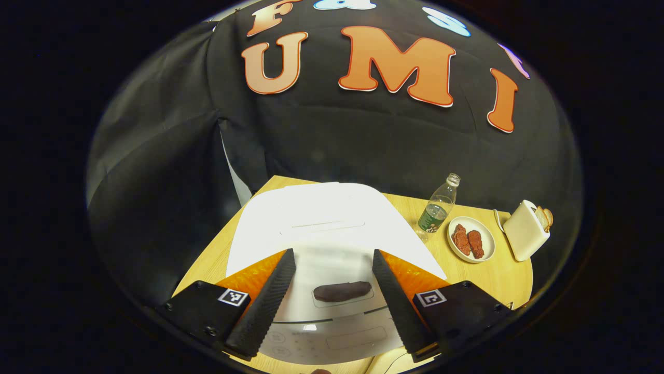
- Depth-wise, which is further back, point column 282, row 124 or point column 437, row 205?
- Point column 282, row 124
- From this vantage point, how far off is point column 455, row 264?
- 30.7 centimeters
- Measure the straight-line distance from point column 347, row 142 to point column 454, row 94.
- 42.6 centimeters
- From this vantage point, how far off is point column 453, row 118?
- 37.7 centimeters
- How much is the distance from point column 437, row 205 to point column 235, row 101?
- 90.9 centimeters
